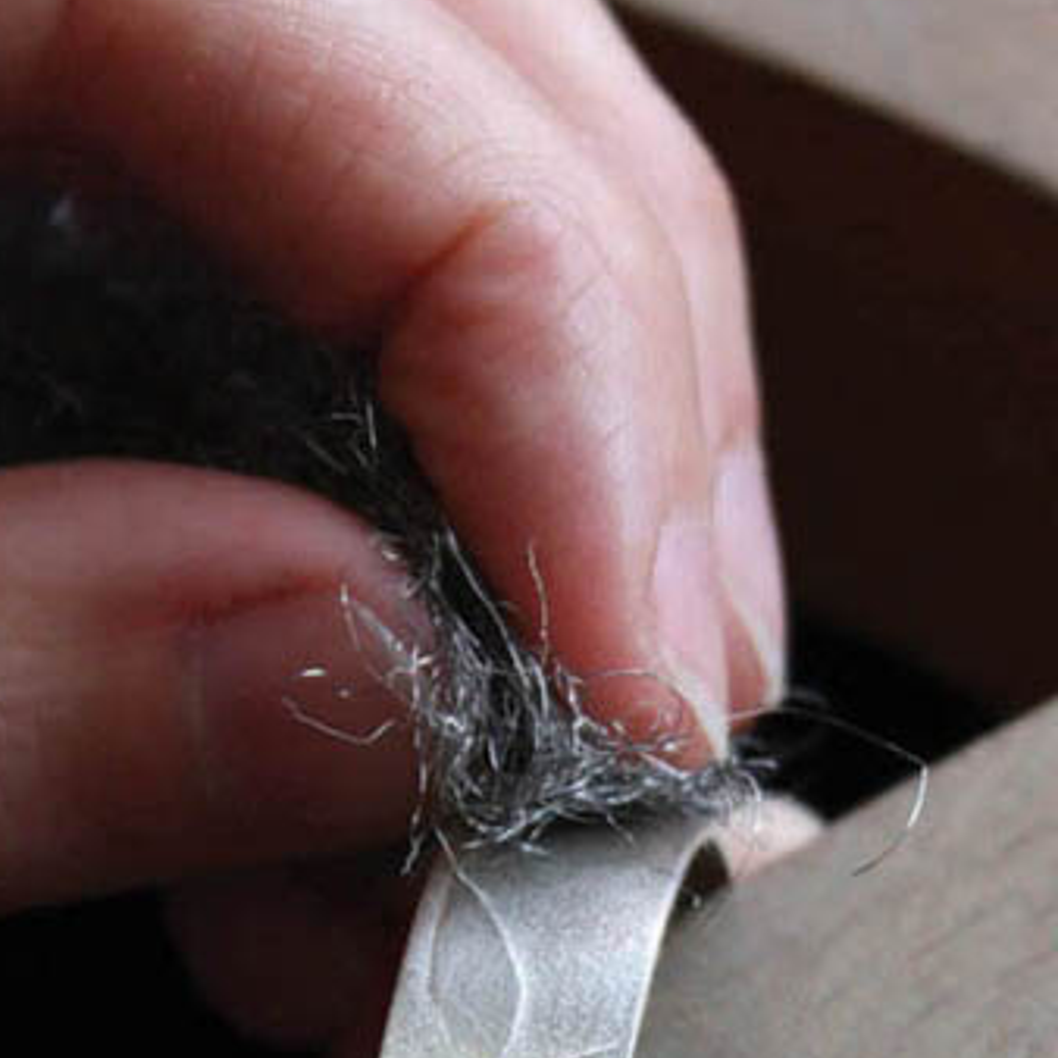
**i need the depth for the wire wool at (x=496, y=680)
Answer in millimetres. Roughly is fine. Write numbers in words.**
One hundred seventy-nine millimetres.

